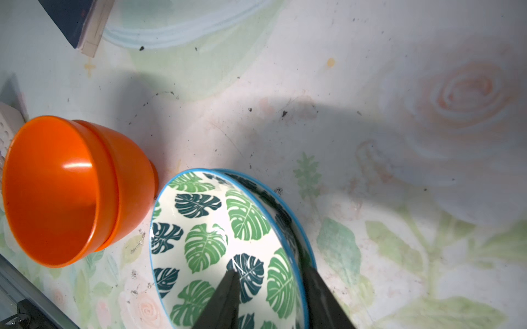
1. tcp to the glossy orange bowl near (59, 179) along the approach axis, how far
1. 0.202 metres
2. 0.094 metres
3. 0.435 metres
2
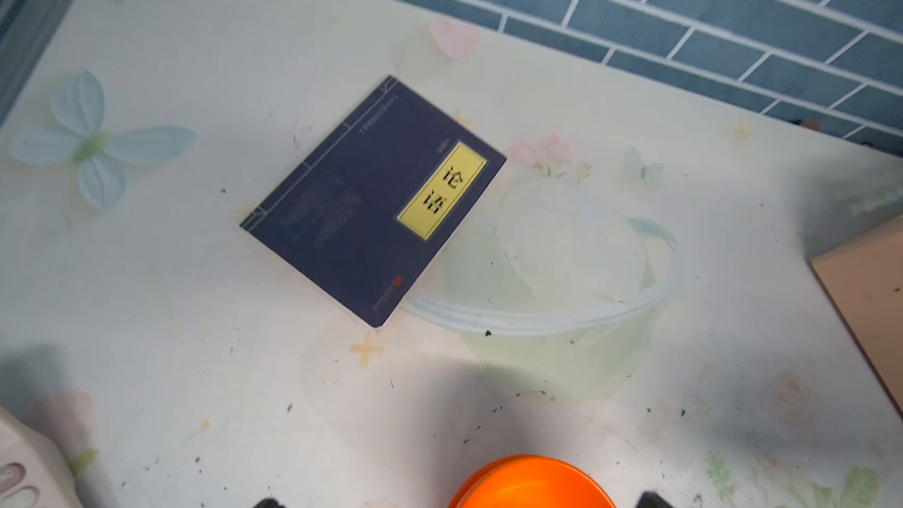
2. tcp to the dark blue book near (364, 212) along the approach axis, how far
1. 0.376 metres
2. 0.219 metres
2
